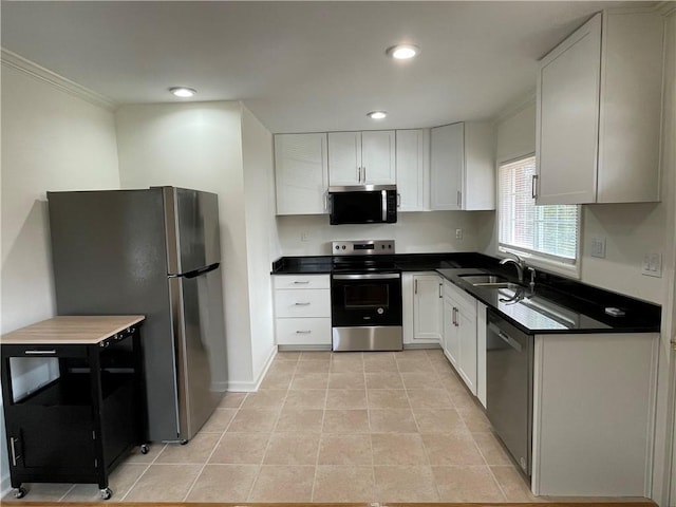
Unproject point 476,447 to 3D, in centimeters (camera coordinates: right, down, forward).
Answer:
(86, 120, 225)

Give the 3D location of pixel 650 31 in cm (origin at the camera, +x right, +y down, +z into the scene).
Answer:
(141, -101, 164)

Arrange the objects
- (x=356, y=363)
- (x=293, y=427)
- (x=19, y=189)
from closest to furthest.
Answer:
(x=19, y=189), (x=293, y=427), (x=356, y=363)

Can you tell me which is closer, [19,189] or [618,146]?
[618,146]

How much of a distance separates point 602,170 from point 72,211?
114 inches

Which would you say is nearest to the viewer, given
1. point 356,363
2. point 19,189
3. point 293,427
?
point 19,189

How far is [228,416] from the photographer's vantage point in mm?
2693

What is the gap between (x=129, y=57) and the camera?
2.01 m

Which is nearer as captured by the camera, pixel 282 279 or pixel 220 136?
pixel 220 136

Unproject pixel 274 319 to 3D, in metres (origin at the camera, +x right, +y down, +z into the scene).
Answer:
(-0.68, 0.71, 3.88)

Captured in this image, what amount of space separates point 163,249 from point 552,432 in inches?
92.1

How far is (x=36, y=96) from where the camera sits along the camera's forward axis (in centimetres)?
218

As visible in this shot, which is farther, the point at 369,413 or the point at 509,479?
the point at 369,413

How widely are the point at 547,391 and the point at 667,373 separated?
51 cm

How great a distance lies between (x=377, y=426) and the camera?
8.22ft

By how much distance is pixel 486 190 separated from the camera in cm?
369

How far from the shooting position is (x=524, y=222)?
3230 mm

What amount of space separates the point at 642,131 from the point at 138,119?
128 inches

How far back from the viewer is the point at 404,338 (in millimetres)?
3881

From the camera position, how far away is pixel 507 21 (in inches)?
67.4

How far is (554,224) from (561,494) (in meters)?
1.76

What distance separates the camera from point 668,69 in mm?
1626

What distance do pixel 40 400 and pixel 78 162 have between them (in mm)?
1553
